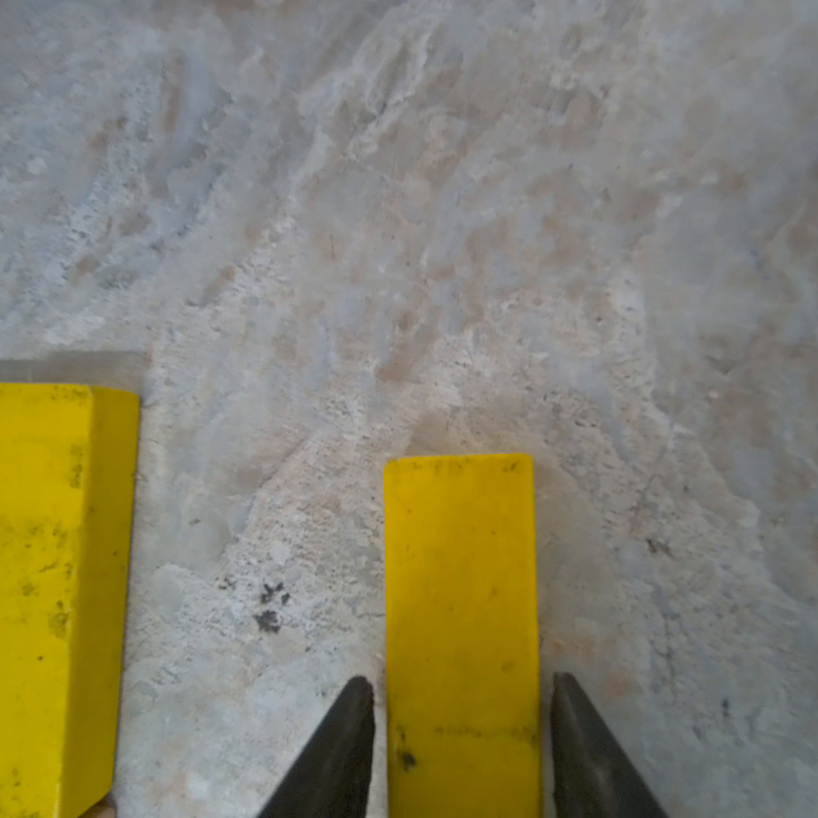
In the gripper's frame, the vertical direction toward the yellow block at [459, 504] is up.
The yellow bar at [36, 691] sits 9.4 cm from the gripper's fingertips.
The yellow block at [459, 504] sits 3.8 cm from the gripper's fingertips.
